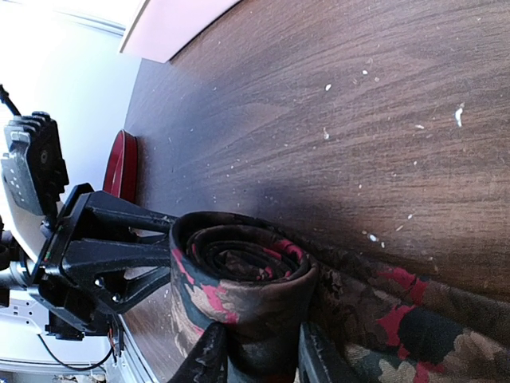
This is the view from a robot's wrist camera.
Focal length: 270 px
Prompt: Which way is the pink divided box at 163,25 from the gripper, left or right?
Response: Left.

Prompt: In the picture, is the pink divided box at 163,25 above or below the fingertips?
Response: Above.

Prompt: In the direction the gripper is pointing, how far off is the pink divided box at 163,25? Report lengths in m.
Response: Roughly 0.256 meters.

